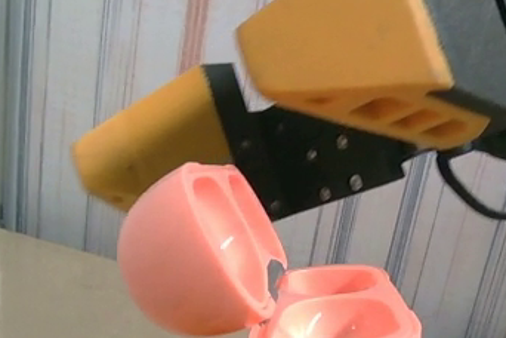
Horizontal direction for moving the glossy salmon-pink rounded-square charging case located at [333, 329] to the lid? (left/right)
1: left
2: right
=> 1
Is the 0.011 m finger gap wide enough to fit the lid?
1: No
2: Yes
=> 1
